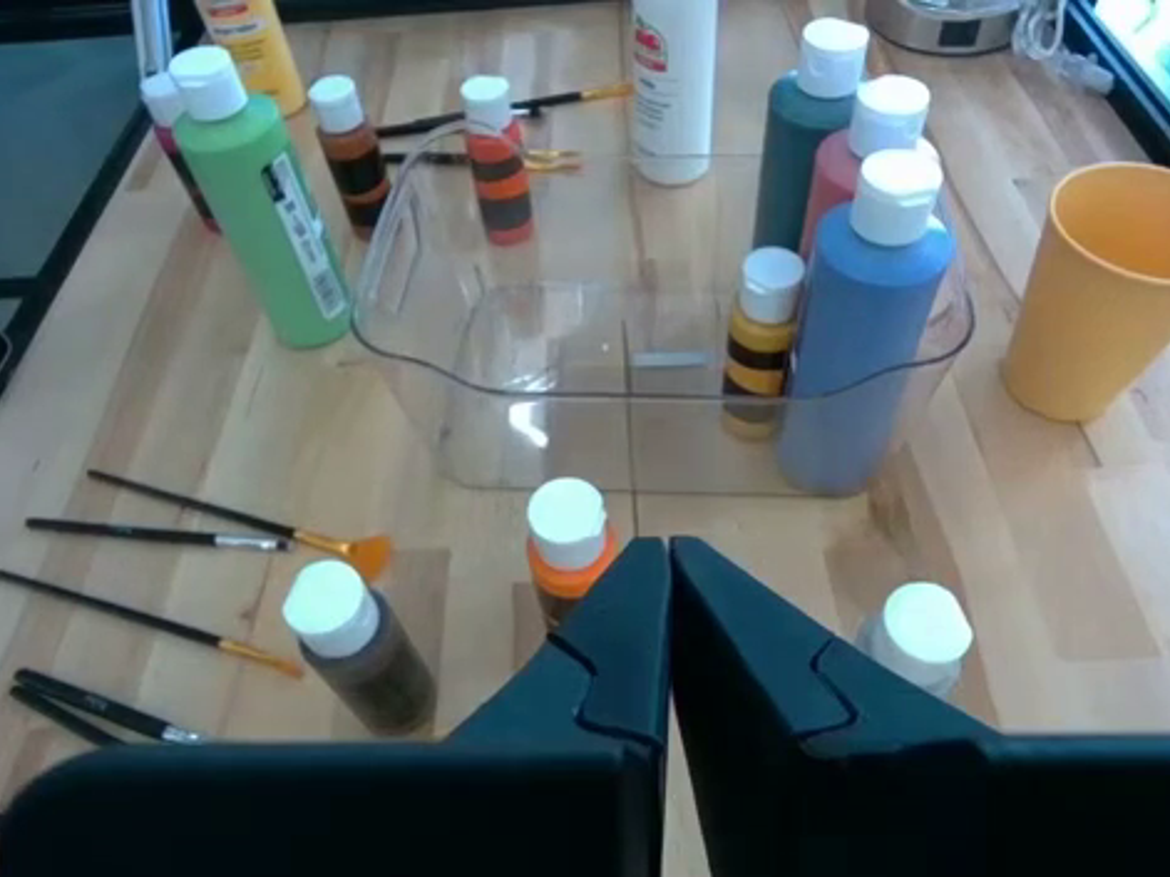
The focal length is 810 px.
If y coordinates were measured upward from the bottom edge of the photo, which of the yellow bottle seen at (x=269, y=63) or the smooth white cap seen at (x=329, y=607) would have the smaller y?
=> The smooth white cap.
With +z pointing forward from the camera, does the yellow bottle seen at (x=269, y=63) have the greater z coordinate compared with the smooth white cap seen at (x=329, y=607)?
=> Yes.
